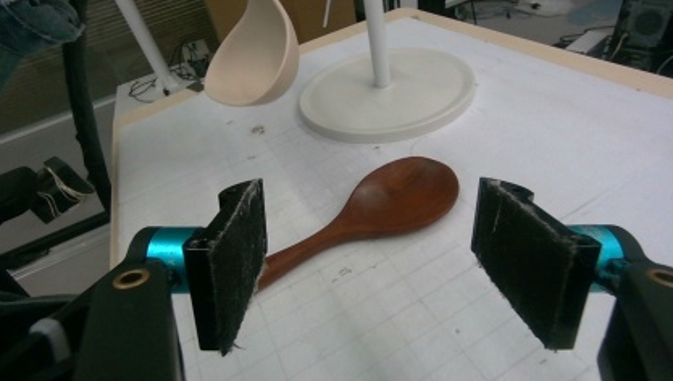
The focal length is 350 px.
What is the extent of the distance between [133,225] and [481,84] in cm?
40.2

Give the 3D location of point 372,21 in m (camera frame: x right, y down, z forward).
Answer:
(0.037, -0.178, 0.369)

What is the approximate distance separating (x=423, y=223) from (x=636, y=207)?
148mm

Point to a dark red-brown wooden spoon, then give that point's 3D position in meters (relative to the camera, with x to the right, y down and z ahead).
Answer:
[396,197], at (0.048, 0.006, 0.282)

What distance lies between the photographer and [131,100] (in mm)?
2073

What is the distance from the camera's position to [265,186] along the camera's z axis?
0.343 metres

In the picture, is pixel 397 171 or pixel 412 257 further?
pixel 397 171

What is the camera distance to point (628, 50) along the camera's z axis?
1323 millimetres

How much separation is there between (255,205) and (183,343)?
0.186 meters

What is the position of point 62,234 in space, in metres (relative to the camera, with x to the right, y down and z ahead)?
(-1.065, 0.172, 1.344)

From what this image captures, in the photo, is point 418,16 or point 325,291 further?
point 418,16

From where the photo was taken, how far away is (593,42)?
1436mm

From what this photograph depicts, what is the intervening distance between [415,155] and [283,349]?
0.205m

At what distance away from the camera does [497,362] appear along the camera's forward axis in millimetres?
191

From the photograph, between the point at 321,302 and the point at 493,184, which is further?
the point at 321,302

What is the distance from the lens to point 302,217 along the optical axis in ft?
0.990

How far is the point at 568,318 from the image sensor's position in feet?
0.229

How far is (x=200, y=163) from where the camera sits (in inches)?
15.63
